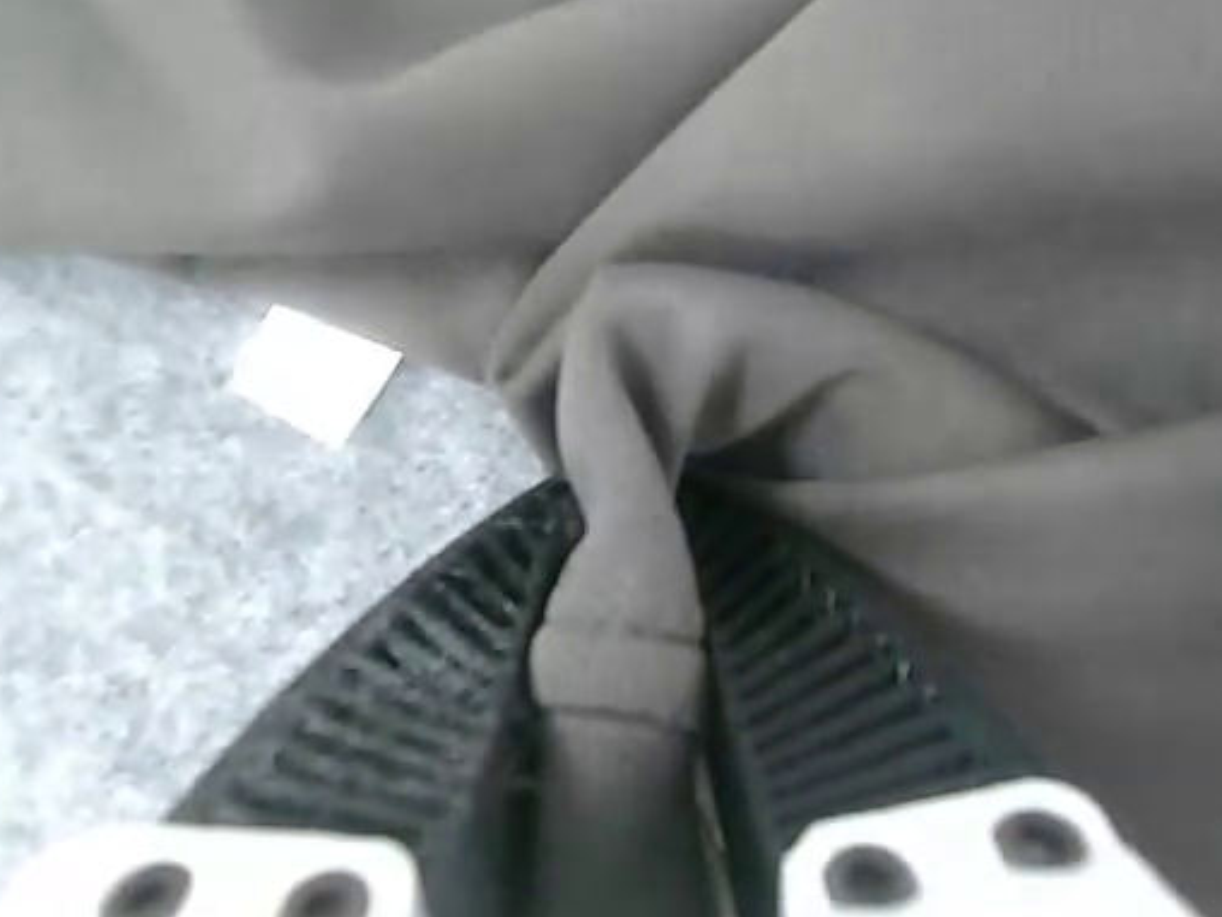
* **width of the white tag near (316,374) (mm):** 15
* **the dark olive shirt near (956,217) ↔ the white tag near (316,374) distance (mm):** 73
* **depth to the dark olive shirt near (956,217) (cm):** 11.9
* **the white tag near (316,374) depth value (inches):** 4.8
